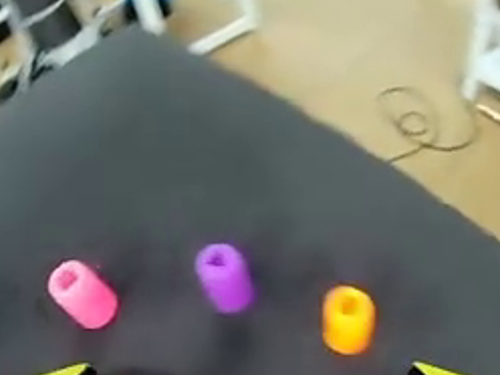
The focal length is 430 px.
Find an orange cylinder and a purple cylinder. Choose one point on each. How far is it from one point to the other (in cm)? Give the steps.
Orange cylinder: at (345, 307), depth ≈ 27.8 cm
Purple cylinder: at (220, 267), depth ≈ 30.3 cm
Offset across the image ≈ 8.9 cm
Depth offset = 30.3 - 27.8 = 2.5 cm
Straight-line distance = √(offset across the image² + depth offset²) = √(8.9² + 2.5²) = 9.2 cm
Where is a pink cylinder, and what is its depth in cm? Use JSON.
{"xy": [77, 287], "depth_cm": 30.1}
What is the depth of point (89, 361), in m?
0.32
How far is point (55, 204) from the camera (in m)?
0.43
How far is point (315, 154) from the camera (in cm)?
42.6
